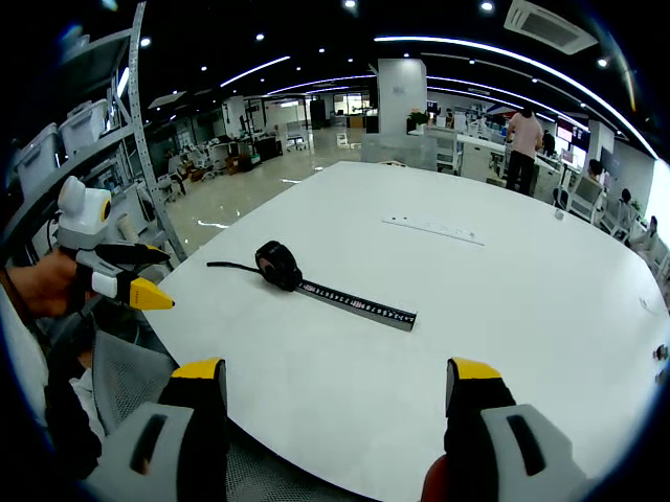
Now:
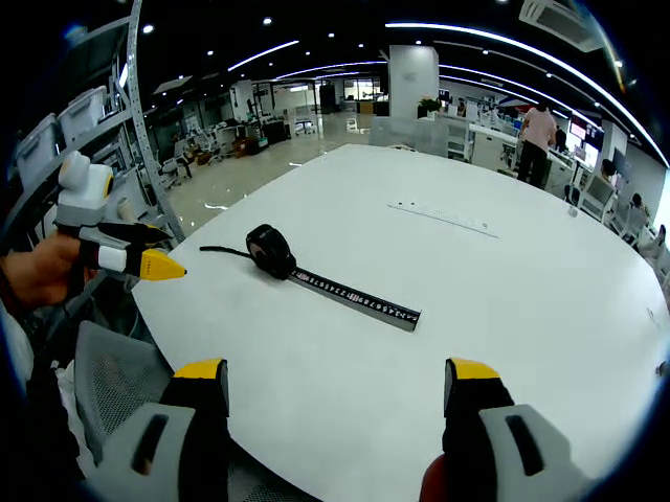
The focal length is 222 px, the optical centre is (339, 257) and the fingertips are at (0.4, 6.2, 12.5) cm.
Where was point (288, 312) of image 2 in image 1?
[294, 319]
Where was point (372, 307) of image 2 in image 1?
[373, 312]
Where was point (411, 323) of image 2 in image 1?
[409, 324]
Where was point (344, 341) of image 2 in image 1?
[350, 343]
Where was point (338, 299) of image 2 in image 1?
[343, 306]
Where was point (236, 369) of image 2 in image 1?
[243, 373]
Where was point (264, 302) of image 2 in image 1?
[271, 312]
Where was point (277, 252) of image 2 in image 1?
[286, 266]
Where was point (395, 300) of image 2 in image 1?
[393, 305]
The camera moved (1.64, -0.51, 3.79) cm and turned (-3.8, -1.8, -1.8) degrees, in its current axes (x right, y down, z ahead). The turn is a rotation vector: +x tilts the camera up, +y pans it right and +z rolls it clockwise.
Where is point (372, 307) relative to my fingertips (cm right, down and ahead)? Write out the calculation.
In image 1: (373, 312)
Lens distortion: small
Corrected for the turn = (373, 312) rotated by (3.8, 1.8, 1.8) degrees = (378, 298)
Parallax in y = 298 − 307 = -9 px, too small to triangulate
Depth by eye ≈ 31.6 cm
Right of the camera ≈ 4.8 cm
Down from the camera ≈ 7.4 cm
From the fingertips = (right, down, depth) − fingertips = (4.8, 7.4, 31.6) − (0.4, 6.2, 12.5) = (4.4, 1.2, 19.1) cm
If I closed now, would that point be between the fingertips? no
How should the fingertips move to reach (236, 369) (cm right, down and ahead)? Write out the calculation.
In image 1: (243, 373)
Lens distortion: too large to triangulate
Depth by eye ≈ 25.8 cm
Right of the camera ≈ -14.5 cm
Down from the camera ≈ 15.8 cm
From the fingertips = (right, down, depth) − fingertips = (-14.5, 15.8, 25.8) − (0.4, 6.2, 12.5) = (-14.9, 9.6, 13.3) cm
If I closed now, would that point be between the fingertips? no
